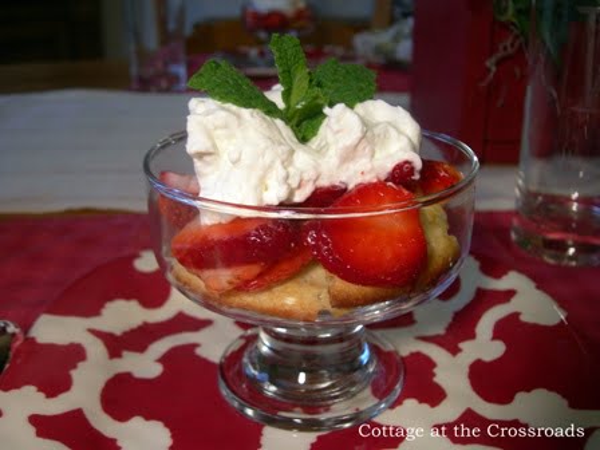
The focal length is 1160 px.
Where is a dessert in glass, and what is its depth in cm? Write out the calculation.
Position in the image: (308, 235)
Opposite edges: (279, 36), (338, 427)
Span in the image = sqrt((338 - 279)^2 + (427 - 36)^2) = 395 px
True span ≈ 12.3 cm
Distance from the camera = focal length * true span / span in the image = 1160 * 12.3 / 395 = 36.1 cm
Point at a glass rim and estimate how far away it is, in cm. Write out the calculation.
Position in the image: (310, 210)
Opposite edges: (152, 186), (473, 181)
Span in the image = sqrt((473 - 152)^2 + (186 - 181)^2) = 321 px
True span ≈ 9.6 cm
Distance from the camera = focal length * true span / span in the image = 1160 * 9.6 / 321 = 34.7 cm
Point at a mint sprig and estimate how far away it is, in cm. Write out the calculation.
Position in the image: (293, 86)
Opposite edges: (189, 82), (374, 90)
Span in the image = sqrt((374 - 189)^2 + (90 - 82)^2) = 185 px
True span ≈ 6.1 cm
Distance from the camera = focal length * true span / span in the image = 1160 * 6.1 / 185 = 38.2 cm
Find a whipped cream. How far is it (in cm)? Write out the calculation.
Position in the image: (291, 162)
Opposite edges: (189, 154), (419, 143)
Span in the image = sqrt((419 - 189)^2 + (154 - 143)^2) = 230 px
True span ≈ 7.1 cm
Distance from the camera = focal length * true span / span in the image = 1160 * 7.1 / 230 = 35.8 cm
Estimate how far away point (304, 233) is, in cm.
34.8
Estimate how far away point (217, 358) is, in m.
0.414
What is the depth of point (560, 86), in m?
0.489
